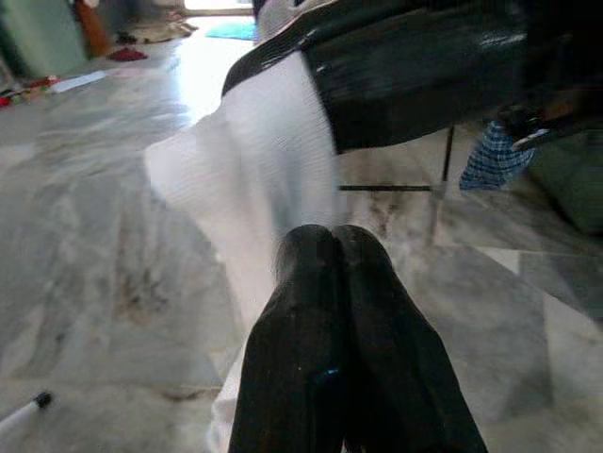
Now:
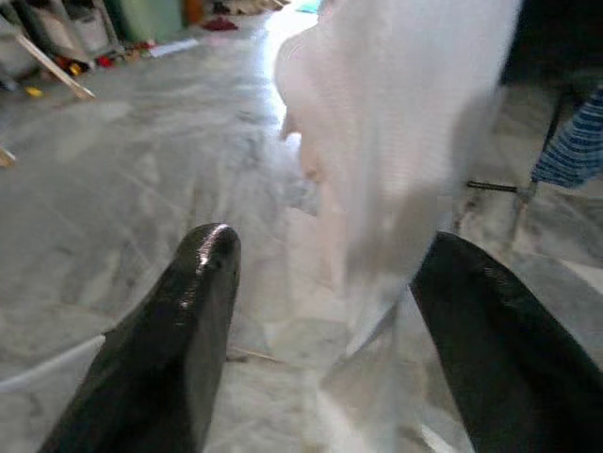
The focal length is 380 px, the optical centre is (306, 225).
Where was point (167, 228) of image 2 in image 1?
[95, 273]
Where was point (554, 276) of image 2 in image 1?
[472, 262]
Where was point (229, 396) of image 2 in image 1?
[184, 438]
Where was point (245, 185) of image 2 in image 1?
[174, 216]
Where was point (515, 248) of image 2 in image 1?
[437, 242]
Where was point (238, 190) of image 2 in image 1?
[167, 222]
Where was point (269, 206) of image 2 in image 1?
[202, 234]
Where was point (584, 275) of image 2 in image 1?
[496, 257]
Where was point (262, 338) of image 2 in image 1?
[211, 370]
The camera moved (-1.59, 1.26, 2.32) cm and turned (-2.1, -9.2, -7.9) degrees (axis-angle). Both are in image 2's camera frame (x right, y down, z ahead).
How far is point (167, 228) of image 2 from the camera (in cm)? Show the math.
In image 1: (95, 273)
Lens distortion: small
Without the rotation = (95, 273) rotated by (2.1, 9.2, 7.9) degrees = (166, 233)
Disparity in y = 233 - 228 = 5 px, too small to triangulate
Estimated depth: about 111.4 cm
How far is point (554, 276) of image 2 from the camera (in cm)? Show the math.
In image 1: (472, 262)
Lens distortion: small
Without the rotation = (472, 262) rotated by (2.1, 9.2, 7.9) degrees = (543, 279)
Disparity in x = 543 - 554 = -11 px
Pixels from centre = 543 - 306 = 237 px
Depth = (focal length * move right - pixels from centre * move ahead) / disparity = (380 * (-1.59) - 237 * 2.32) / (-11) = (-604.2 - 549.84) / (-11) = -1154.04 / (-11) = 104.9 cm
